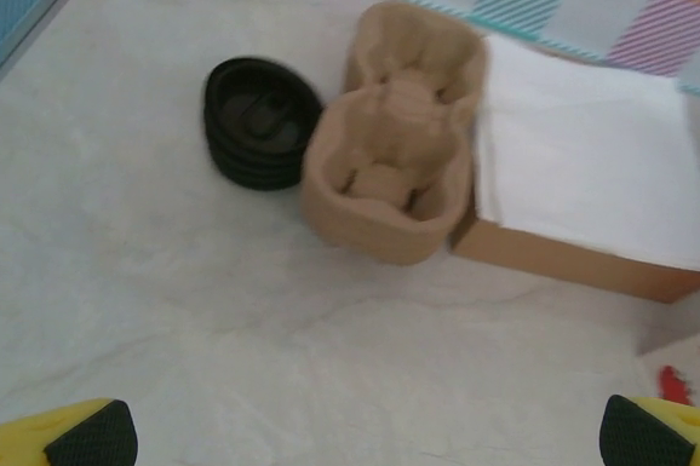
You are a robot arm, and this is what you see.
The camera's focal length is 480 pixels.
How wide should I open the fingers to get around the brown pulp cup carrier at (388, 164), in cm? From the image, the width of the brown pulp cup carrier at (388, 164) is estimated at 10.3 centimetres.
